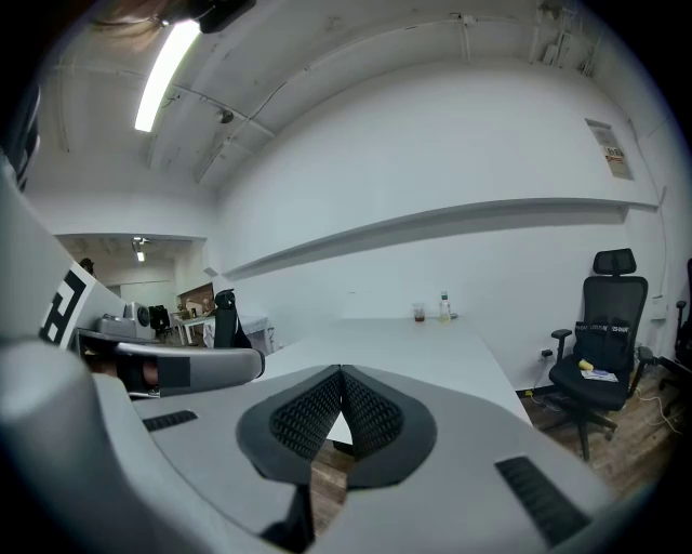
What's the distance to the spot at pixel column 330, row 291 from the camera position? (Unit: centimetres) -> 150.7
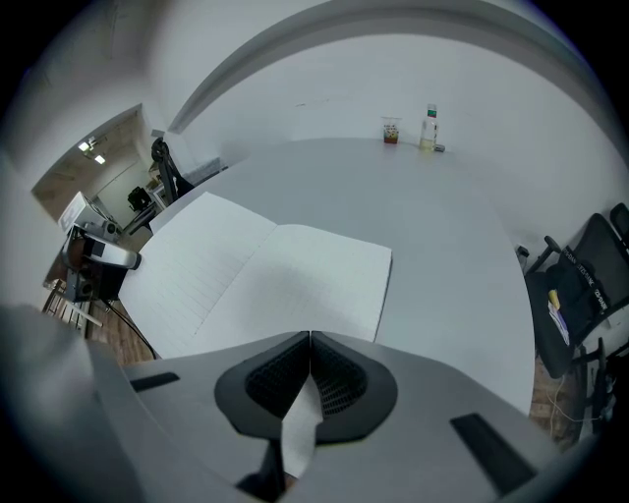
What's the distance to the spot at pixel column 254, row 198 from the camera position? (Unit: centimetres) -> 29.4
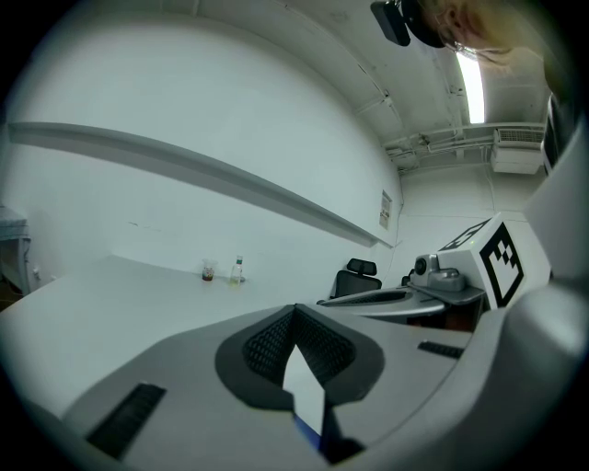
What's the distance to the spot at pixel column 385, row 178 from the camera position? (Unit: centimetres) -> 196.5
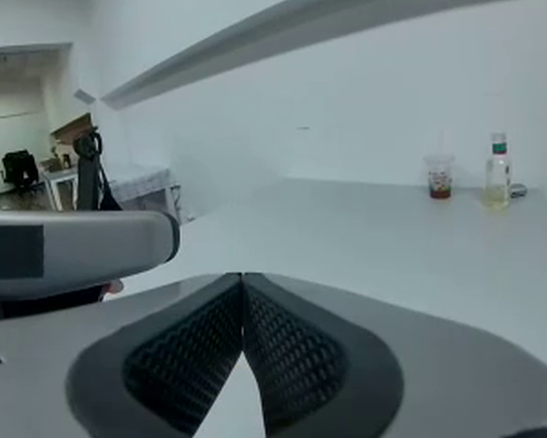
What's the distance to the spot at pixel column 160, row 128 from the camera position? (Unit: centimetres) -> 188.0
